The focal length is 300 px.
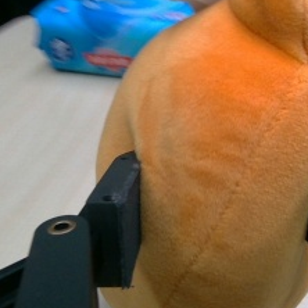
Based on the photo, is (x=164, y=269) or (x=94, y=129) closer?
(x=164, y=269)

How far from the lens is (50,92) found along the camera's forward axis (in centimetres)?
36.3

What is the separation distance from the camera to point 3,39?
0.507m

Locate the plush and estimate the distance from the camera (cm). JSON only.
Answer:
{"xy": [233, 124], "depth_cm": 7.2}

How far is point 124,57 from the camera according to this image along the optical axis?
0.335 meters

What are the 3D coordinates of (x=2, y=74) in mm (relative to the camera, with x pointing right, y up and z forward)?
(-193, 103, 414)

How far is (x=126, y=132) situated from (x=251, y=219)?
1.90 inches

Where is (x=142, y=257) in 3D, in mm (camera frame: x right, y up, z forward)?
(-3, -29, 85)

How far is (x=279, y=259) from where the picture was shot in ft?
0.244

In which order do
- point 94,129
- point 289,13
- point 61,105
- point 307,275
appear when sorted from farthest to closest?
1. point 61,105
2. point 94,129
3. point 307,275
4. point 289,13

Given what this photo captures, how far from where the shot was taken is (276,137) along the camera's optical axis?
0.070 metres

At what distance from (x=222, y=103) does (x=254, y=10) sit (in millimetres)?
26

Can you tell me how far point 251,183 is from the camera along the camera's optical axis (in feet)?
0.236

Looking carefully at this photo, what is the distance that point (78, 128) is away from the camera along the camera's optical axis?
0.999ft

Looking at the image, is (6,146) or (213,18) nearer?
(213,18)

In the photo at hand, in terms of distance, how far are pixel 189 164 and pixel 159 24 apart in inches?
10.34

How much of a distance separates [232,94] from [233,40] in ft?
0.052

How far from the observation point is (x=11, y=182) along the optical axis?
0.866 ft
